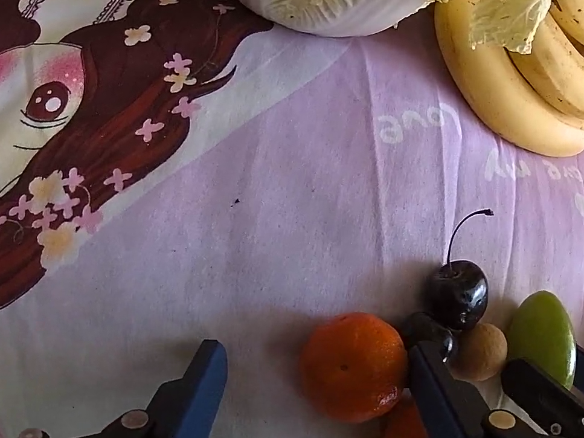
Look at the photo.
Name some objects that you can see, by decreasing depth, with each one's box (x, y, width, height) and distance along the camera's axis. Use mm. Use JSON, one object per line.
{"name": "dark cherry", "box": [423, 260, 66, 70], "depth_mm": 135}
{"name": "dark cherry", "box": [399, 312, 57, 50], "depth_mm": 131}

